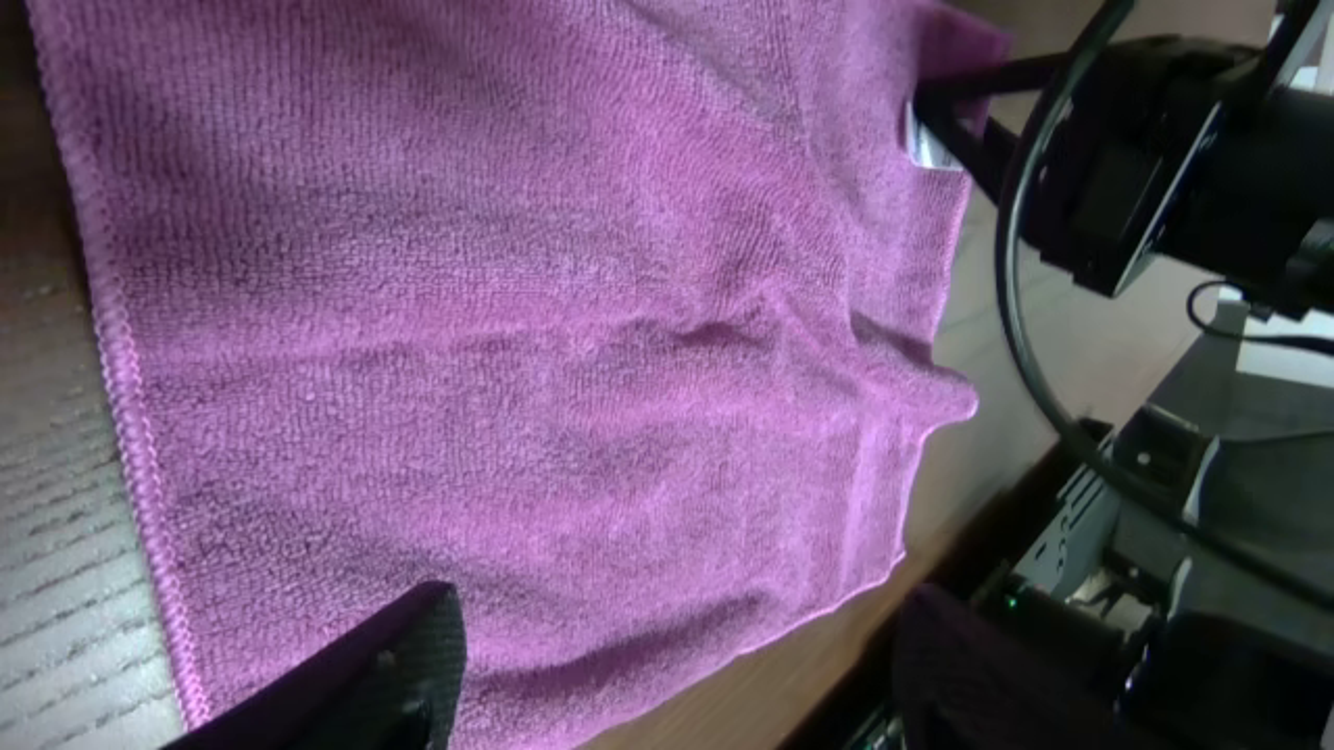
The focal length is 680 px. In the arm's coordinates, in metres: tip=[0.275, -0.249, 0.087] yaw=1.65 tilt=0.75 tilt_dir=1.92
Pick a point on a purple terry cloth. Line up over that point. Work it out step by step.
Purple terry cloth: pixel (522, 246)
Spot straight below the gripper: (401, 431)
Error right in the picture ≈ 0.034 m
Error up in the picture ≈ 0.042 m
Picture right, in the arm's axes = (cos(yaw), sin(yaw)) = (cos(1.65), sin(1.65)) = (-0.079, 0.997)
Picture up, in the arm's axes = (-sin(yaw), cos(yaw)) = (-0.997, -0.079)
Move = error right × picture right + error up × picture up = 0.034 × (-0.079, 0.997) + 0.042 × (-0.997, -0.079) = (-0.045, 0.031) m
New position = tip + move = (0.275, -0.249) + (-0.045, 0.031) = (0.230, -0.218) m
Length of the move = √((-0.045)² + 0.031²) = 0.055 m
Lined up before moving (within 0.02 m)? 0.055 ≥ 0.02, so no
